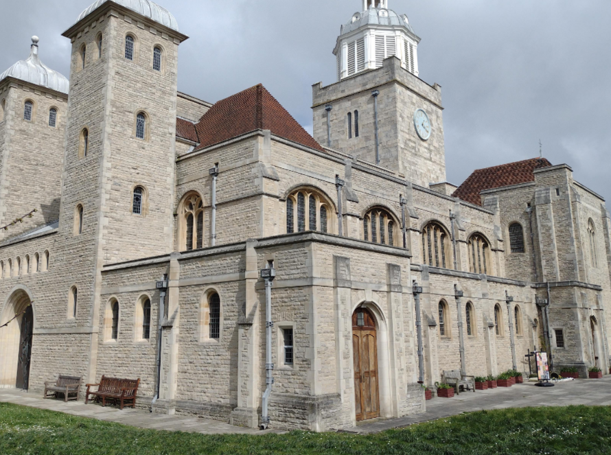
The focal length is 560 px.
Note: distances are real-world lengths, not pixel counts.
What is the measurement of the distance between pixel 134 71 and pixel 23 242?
9.52 meters

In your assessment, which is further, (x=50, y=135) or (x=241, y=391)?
(x=50, y=135)

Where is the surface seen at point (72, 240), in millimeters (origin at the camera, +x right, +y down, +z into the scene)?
(-9496, 531, 22447)

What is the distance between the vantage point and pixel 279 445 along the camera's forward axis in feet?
37.8

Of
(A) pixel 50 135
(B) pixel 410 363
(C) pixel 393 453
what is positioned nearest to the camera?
(C) pixel 393 453

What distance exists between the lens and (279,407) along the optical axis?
1483 cm

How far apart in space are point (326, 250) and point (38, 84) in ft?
72.7

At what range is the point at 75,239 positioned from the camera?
22296 mm

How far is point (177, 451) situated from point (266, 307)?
17.6 ft

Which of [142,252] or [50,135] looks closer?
[142,252]

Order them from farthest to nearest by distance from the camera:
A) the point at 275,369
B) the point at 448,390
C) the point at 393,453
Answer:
the point at 448,390, the point at 275,369, the point at 393,453

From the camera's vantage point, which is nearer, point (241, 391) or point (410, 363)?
point (241, 391)

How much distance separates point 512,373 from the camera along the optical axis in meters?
27.7

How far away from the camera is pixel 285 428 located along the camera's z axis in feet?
47.5

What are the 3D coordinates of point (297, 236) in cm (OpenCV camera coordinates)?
(-22, 24, 1547)

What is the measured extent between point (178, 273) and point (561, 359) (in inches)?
914

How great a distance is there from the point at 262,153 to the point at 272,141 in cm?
87

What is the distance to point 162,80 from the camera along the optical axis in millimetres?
24539

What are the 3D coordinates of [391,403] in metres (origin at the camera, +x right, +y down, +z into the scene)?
(2.55, 5.24, 16.84)

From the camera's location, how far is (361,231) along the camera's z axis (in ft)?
80.7

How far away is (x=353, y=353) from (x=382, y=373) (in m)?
1.56

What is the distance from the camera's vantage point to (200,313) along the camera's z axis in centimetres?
1749

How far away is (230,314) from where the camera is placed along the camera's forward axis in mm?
16681
